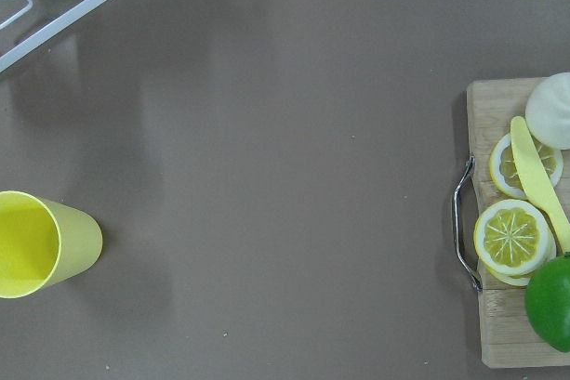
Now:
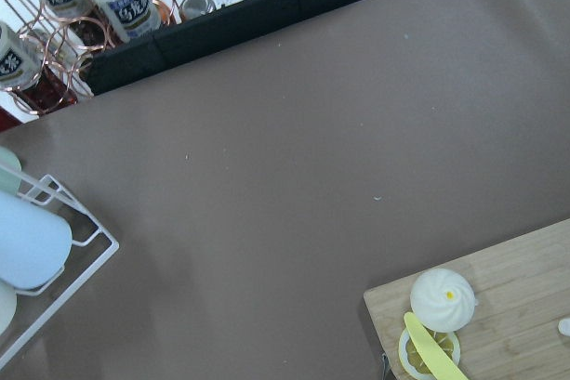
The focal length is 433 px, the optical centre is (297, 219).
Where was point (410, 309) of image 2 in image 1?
[522, 114]
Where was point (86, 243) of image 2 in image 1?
out of view
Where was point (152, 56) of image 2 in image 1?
out of view
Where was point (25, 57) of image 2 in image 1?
out of view
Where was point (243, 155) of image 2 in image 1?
out of view
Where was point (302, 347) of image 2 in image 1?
[377, 126]
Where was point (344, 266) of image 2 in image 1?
[454, 48]
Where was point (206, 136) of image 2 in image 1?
out of view
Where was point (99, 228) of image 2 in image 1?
out of view
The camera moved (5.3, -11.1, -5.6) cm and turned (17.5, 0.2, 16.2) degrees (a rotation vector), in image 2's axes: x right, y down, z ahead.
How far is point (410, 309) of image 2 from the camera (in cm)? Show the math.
Match in image 1: (522, 114)
Lens distortion: small
With the camera's turn undone = (522, 114) rotated by (-17.5, -0.2, -16.2) degrees = (492, 191)
Shift in y = 191 − 309 = -118 px
Pixels from centre = 191 − 219 = -28 px
Depth = (focal length × move down − pixels from centre × move ahead) ÷ shift = (433 × (-11.1) − (-28) × (-5.6)) ÷ (-118) = (-4806.3 − 156.8) ÷ (-118) = -4963.1 ÷ (-118) = 42.1 cm
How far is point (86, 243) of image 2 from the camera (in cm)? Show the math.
Match in image 1: out of view, so can't triangulate
Estimated depth ≈ 49.5 cm
